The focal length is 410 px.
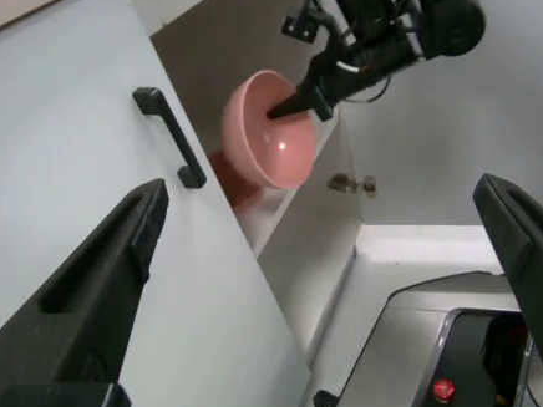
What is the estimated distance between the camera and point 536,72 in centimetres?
62.3

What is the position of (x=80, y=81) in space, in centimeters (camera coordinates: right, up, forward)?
(-12.7, 8.1, 28.3)

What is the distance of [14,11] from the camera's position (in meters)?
0.24

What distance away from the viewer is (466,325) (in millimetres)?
568

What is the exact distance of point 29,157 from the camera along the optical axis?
25.6 cm

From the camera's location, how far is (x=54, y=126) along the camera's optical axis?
26.8 centimetres

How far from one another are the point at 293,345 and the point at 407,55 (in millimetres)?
439

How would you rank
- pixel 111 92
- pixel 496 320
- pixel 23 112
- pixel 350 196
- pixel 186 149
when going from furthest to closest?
pixel 350 196 → pixel 496 320 → pixel 186 149 → pixel 111 92 → pixel 23 112

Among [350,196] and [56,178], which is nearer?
[56,178]

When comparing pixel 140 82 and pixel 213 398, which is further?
pixel 213 398

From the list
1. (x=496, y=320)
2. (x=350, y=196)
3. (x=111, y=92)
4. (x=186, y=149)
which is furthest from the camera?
(x=350, y=196)

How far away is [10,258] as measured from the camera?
9.84 inches

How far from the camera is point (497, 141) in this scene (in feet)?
2.35

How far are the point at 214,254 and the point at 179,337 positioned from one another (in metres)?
0.09

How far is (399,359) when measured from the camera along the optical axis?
1.805ft

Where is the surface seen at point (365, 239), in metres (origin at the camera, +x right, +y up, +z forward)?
(0.244, -0.094, 1.043)

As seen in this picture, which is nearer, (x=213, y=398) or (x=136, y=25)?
(x=136, y=25)

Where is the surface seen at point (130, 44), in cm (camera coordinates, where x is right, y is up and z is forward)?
(-10.6, 12.0, 31.9)

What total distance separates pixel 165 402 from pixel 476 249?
2.720 feet

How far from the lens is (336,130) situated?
0.81 metres

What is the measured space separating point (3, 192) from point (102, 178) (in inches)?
2.69

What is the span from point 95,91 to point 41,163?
65 mm
